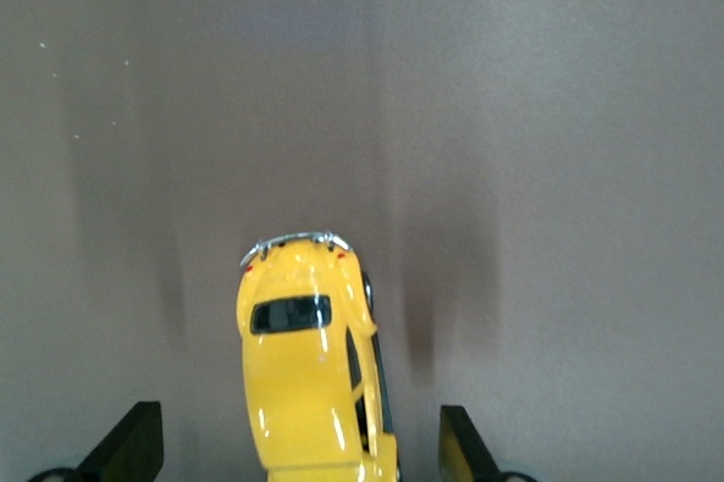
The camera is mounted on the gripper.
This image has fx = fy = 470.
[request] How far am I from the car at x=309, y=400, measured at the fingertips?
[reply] 0.9 inches
